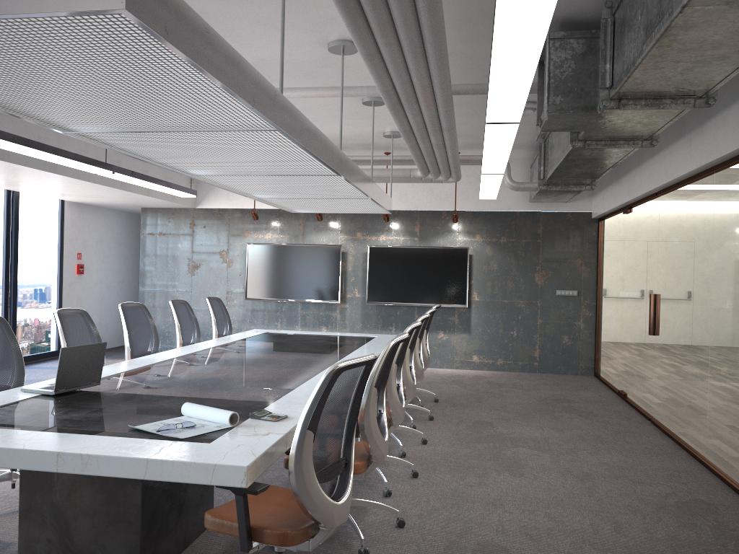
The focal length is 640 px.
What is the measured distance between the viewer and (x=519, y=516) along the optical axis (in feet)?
13.2

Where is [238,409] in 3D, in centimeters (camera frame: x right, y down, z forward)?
(-71, 72, 348)

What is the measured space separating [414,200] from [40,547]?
8067 mm

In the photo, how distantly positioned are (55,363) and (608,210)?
332 inches

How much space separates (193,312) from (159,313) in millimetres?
4247

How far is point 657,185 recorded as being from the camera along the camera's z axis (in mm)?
6416

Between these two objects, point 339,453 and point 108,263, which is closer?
point 339,453

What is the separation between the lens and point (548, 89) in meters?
4.57

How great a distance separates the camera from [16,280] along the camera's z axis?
9.36 m

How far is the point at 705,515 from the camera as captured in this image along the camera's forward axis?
413cm

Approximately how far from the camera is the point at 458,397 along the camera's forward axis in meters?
7.91

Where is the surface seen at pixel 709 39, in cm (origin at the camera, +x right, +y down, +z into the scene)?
(164, -115, 308)

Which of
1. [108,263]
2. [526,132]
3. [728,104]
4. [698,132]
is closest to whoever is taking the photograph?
[728,104]

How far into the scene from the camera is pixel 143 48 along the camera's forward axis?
236cm

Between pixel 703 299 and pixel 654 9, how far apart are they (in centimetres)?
302

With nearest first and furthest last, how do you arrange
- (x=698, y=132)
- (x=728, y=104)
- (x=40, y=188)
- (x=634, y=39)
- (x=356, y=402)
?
(x=356, y=402), (x=634, y=39), (x=728, y=104), (x=698, y=132), (x=40, y=188)

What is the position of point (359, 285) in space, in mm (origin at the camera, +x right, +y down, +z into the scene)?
(-160, 136, 10482)

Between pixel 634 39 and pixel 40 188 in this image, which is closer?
pixel 634 39

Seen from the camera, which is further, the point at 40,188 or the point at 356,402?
the point at 40,188

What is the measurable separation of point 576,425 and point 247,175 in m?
4.11

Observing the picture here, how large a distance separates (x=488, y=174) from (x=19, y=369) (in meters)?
4.14

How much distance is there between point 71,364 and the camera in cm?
379

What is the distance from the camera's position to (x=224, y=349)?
607 cm
